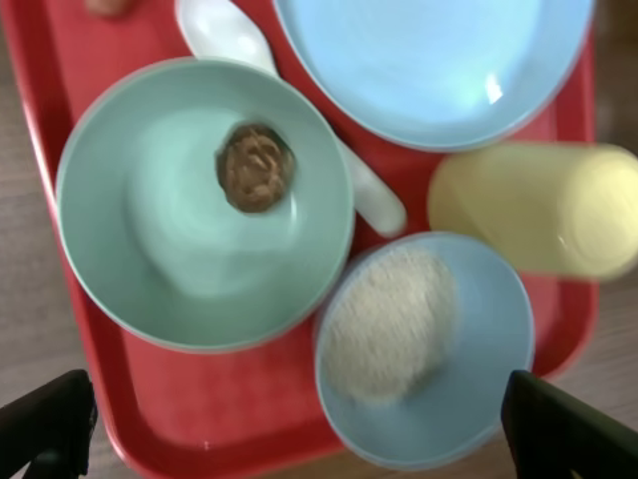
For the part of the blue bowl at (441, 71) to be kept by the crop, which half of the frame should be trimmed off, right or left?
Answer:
left
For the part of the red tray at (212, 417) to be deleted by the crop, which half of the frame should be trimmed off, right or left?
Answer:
left
